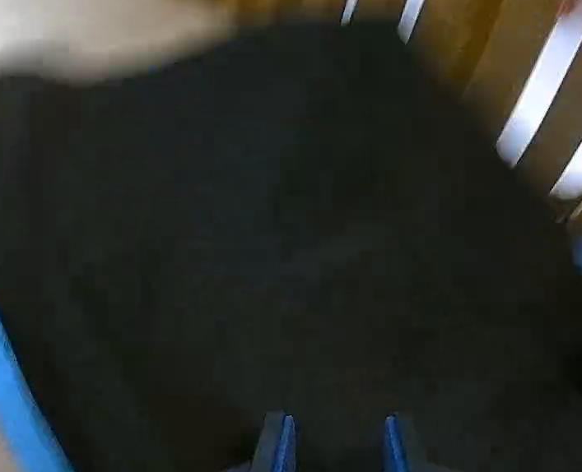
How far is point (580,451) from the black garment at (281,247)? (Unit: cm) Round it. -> The distance of point (580,451) from the black garment at (281,247) is about 14 cm.
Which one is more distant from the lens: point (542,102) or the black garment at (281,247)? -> Between point (542,102) and the black garment at (281,247), the object deeper in the scene is point (542,102).
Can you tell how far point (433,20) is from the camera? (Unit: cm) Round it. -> The camera is separated from point (433,20) by 31 cm.
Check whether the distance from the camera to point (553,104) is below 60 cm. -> Yes
